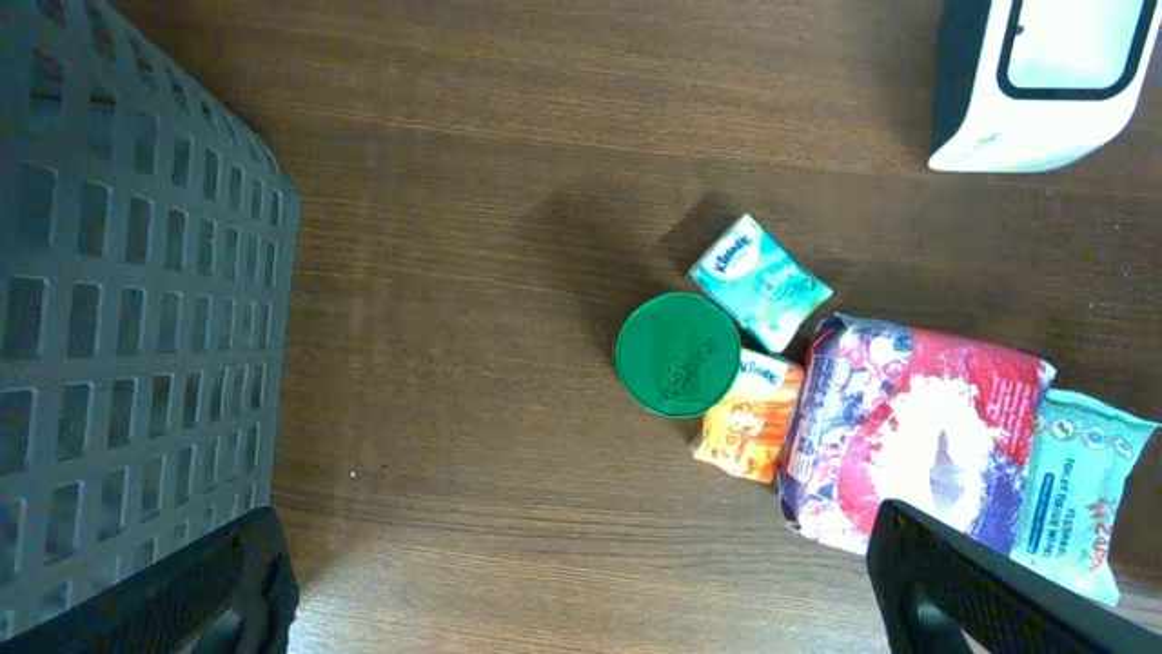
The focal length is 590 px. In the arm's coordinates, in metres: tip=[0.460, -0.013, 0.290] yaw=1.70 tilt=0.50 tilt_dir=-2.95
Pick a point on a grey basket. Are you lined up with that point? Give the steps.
Grey basket: pixel (151, 202)
Where the gripper would land: (595, 400)
Error right in the image ≈ -0.183 m
Error up in the image ≈ 0.090 m
Image right, in the arm's axes = (cos(yaw), sin(yaw)) = (cos(1.70), sin(1.70)) = (-0.129, 0.992)
Image up, in the arm's axes = (-sin(yaw), cos(yaw)) = (-0.992, -0.129)
Move = error right × image right + error up × image up = -0.183 × (-0.129, 0.992) + 0.090 × (-0.992, -0.129) = (-0.066, -0.193) m
Target = tip + move = (0.460, -0.013) + (-0.066, -0.193) = (0.394, -0.206) m
Distance to move = √((-0.066)² + (-0.193)²) = 0.204 m
Lined up (within 0.02 m)? 0.204 ≥ 0.02, so no
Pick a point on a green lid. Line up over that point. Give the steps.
Green lid: pixel (676, 353)
Where the gripper would land: (595, 400)
Error right in the image ≈ 0.043 m
Error up in the image ≈ 0.032 m
Image right, in the arm's axes = (cos(yaw), sin(yaw)) = (cos(1.70), sin(1.70)) = (-0.129, 0.992)
Image up, in the arm's axes = (-sin(yaw), cos(yaw)) = (-0.992, -0.129)
Move = error right × image right + error up × image up = 0.043 × (-0.129, 0.992) + 0.032 × (-0.992, -0.129) = (-0.037, 0.039) m
Target = tip + move = (0.460, -0.013) + (-0.037, 0.039) = (0.423, 0.026) m
Distance to move = √((-0.037)² + 0.039²) = 0.054 m
Already lined up (within 0.02 m)? 0.054 ≥ 0.02, so no
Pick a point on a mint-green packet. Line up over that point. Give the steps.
Mint-green packet: pixel (1092, 438)
Where the gripper would land: (595, 400)
Error right in the image ≈ 0.293 m
Error up in the image ≈ -0.016 m
Image right, in the arm's axes = (cos(yaw), sin(yaw)) = (cos(1.70), sin(1.70)) = (-0.129, 0.992)
Image up, in the arm's axes = (-sin(yaw), cos(yaw)) = (-0.992, -0.129)
Move = error right × image right + error up × image up = 0.293 × (-0.129, 0.992) + (-0.016) × (-0.992, -0.129) = (-0.022, 0.293) m
Target = tip + move = (0.460, -0.013) + (-0.022, 0.293) = (0.438, 0.280) m
Distance to move = √((-0.022)² + 0.293²) = 0.294 m
Already lined up (within 0.02 m)? 0.294 ≥ 0.02, so no
